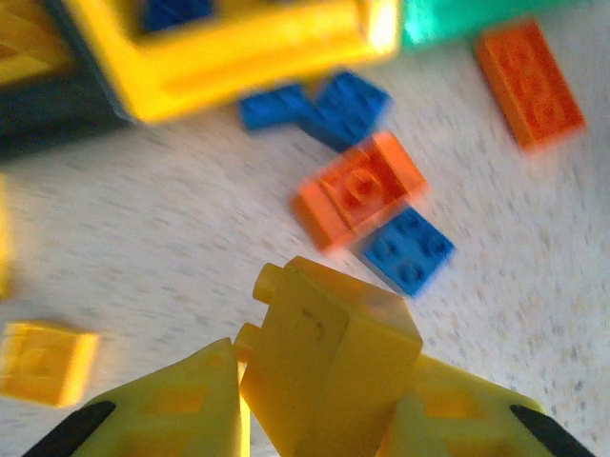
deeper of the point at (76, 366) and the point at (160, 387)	point at (76, 366)
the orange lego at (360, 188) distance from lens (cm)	16.9
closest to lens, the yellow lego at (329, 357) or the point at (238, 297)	yellow lego at (329, 357)
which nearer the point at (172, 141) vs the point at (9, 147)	point at (9, 147)
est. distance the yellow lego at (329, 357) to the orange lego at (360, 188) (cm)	10.9
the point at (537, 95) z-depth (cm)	19.1
